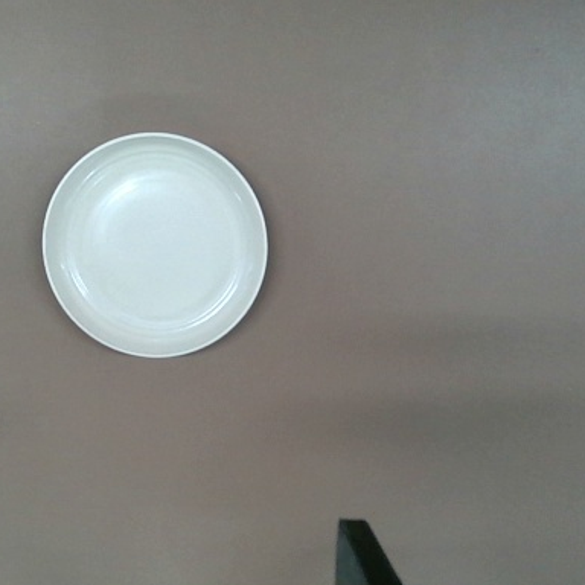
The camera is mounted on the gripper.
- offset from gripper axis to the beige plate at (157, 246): left 1.2 in / up 3.2 in
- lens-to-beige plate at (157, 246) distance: 21.3 in
